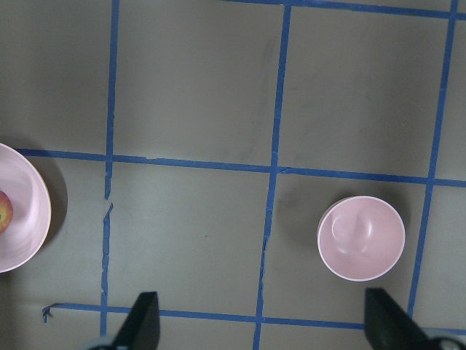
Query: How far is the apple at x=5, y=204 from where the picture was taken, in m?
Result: 0.475 metres
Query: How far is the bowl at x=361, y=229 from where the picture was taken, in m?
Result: 0.510 metres
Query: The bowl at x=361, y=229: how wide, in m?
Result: 0.120 metres
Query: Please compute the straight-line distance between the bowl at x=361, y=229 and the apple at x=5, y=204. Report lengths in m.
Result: 0.518 metres
